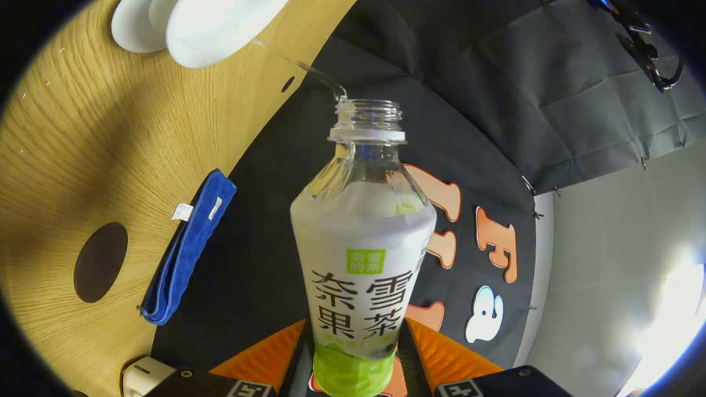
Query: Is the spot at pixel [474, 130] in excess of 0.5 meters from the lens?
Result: Yes
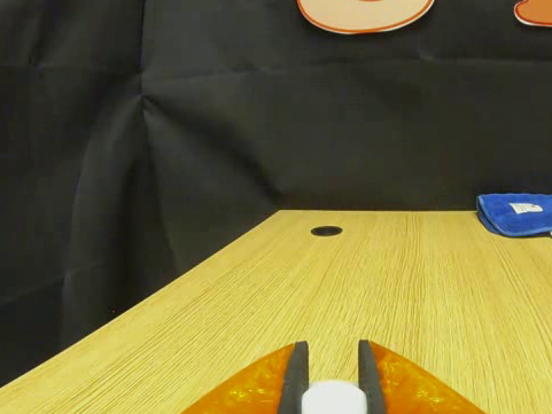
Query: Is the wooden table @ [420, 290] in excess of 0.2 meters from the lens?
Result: Yes
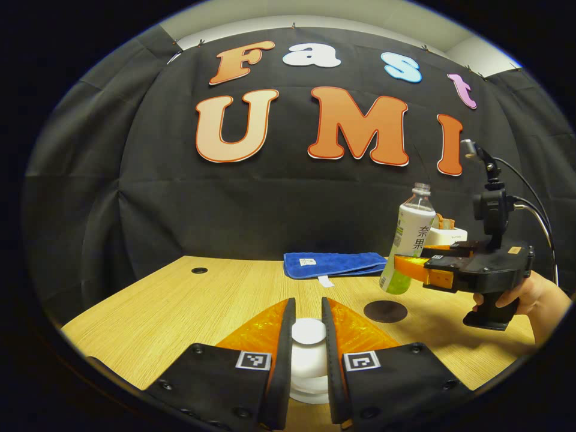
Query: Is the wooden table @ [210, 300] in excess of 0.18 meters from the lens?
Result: Yes
